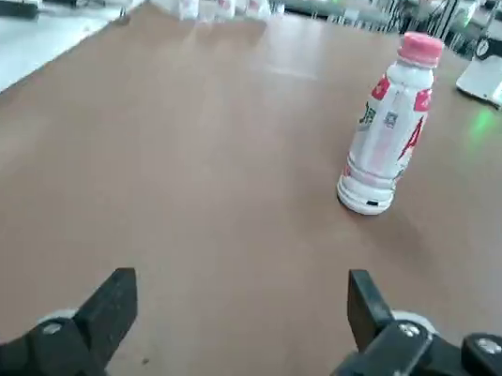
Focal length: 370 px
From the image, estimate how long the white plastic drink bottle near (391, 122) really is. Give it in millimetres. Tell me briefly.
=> The real-world length of the white plastic drink bottle near (391, 122) comes to approximately 202 mm.
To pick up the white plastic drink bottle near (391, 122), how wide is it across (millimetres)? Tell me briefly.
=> The white plastic drink bottle near (391, 122) measures 62 mm across.
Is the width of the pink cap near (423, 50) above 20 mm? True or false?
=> true
